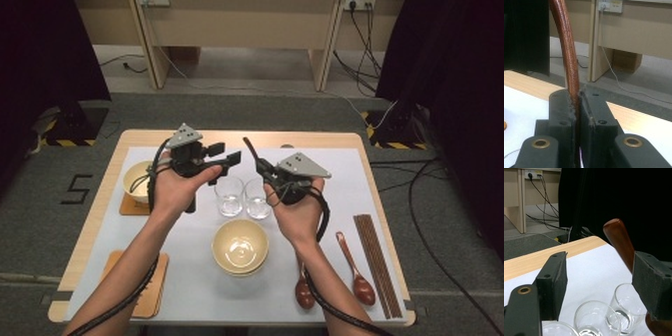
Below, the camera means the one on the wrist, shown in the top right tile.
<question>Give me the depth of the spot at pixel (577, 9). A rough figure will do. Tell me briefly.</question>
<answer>1.7m, roughly.</answer>
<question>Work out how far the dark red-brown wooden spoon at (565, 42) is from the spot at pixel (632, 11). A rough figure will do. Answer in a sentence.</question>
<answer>My estimate is 1.6m.</answer>
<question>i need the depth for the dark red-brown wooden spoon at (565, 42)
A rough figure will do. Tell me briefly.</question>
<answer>Maybe 0.1m.</answer>
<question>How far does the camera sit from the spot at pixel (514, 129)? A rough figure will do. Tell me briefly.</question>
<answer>0.4m or so.</answer>
